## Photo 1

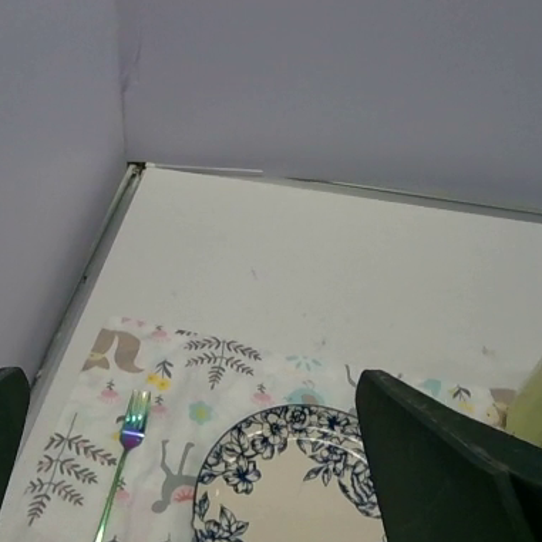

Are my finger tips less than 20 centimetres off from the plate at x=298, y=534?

No.

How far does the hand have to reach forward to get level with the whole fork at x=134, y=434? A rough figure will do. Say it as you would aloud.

Eighteen centimetres.

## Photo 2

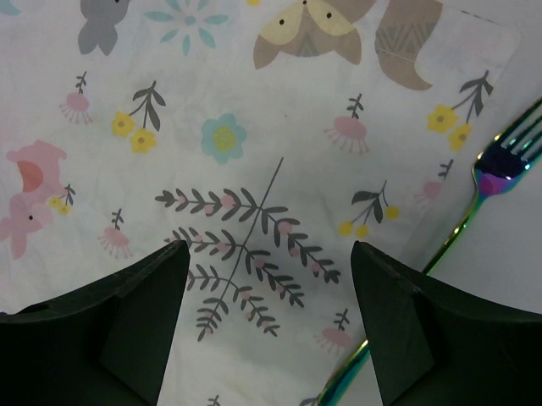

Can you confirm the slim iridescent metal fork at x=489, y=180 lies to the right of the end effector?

Yes.

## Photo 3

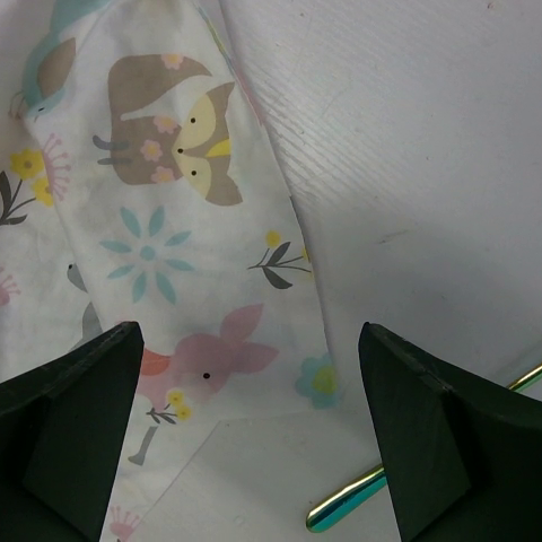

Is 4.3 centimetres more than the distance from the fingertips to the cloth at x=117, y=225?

No.

